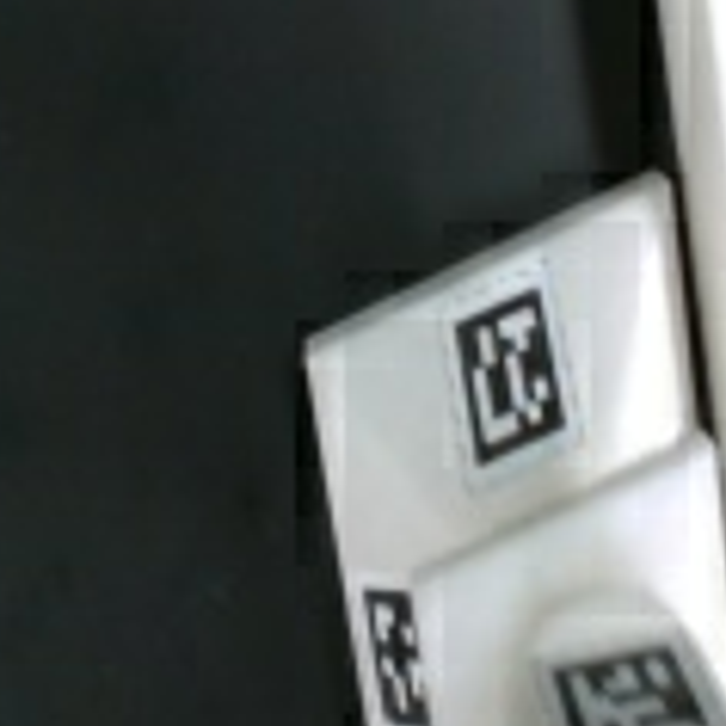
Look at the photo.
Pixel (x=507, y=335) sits 8.4 inches from the camera.
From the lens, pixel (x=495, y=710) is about 6.8 inches away.
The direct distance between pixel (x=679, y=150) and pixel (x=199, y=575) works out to 4.9 inches.
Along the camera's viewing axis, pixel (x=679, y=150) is 8.3 inches out.
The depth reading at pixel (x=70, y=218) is 8.7 inches.
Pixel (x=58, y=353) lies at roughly 8.8 inches from the camera.
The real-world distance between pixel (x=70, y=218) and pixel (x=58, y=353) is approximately 0.7 inches.
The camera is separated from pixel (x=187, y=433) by 9.0 inches.
